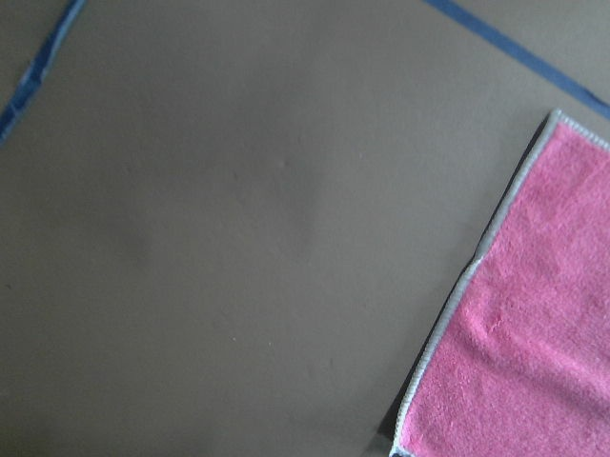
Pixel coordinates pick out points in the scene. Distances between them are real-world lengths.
[INFO] distance the spot at <553, 333> to the spot at <156, 384>: 251 mm.
[INFO] camera range to the spot at <232, 329>: 262 mm.
[INFO] nearest to cam (the spot at <517, 135>|the spot at <54, 227>): The spot at <54, 227>.
